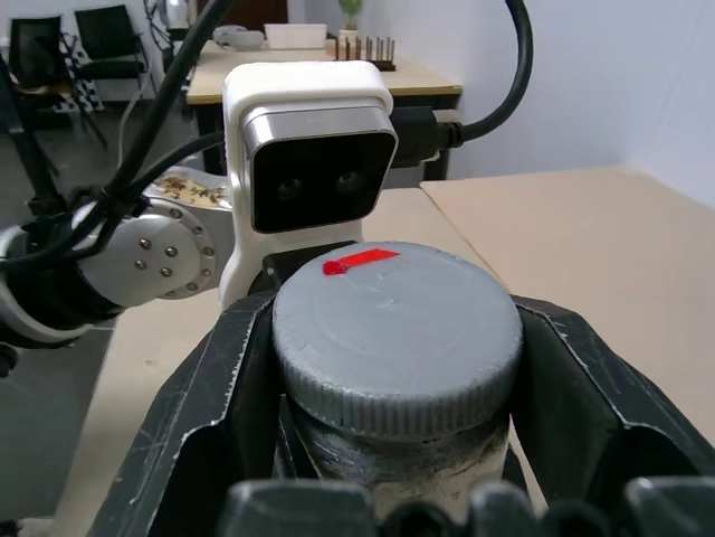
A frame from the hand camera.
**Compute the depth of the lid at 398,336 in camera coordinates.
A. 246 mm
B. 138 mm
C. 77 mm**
C

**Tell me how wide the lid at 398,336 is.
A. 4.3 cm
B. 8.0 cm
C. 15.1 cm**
A

